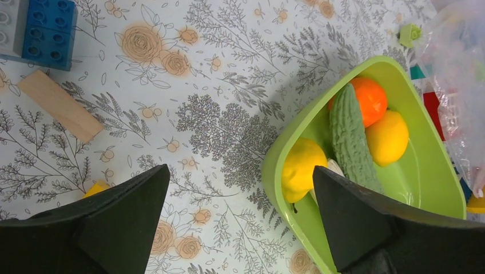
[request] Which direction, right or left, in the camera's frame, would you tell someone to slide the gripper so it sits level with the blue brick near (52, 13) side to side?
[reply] left
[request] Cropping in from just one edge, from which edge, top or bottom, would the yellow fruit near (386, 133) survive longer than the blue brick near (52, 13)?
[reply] top
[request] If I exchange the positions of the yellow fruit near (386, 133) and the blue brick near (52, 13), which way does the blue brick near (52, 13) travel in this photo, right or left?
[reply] right
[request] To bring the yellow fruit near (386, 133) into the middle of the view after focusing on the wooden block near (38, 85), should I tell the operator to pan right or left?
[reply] right
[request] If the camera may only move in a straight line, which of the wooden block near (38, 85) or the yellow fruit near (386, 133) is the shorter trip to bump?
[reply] the wooden block
